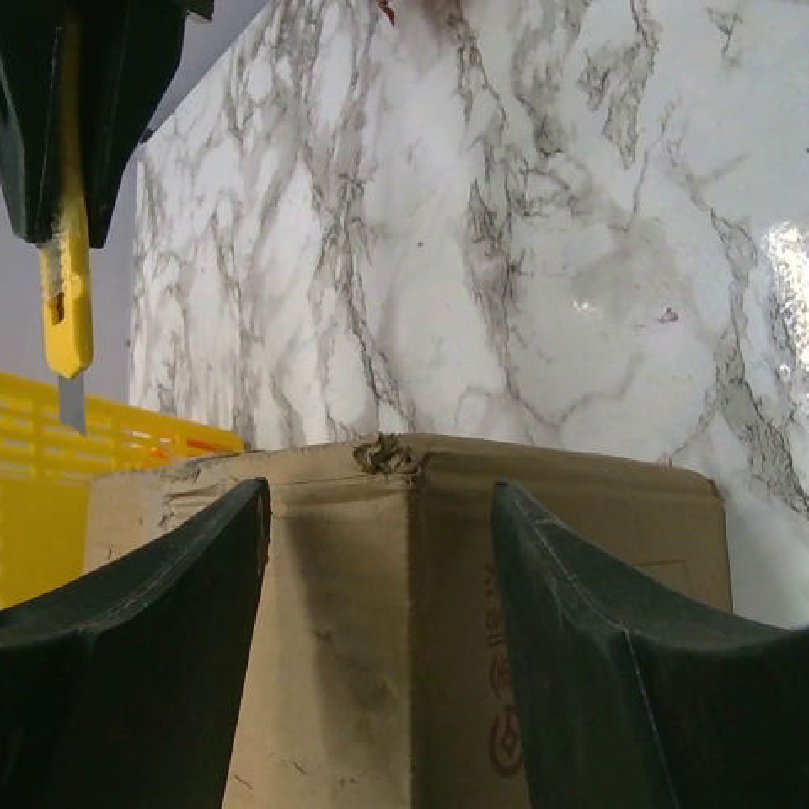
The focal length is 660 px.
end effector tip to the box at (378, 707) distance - 4.4 centimeters
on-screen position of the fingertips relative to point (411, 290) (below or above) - below
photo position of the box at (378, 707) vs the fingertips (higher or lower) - lower
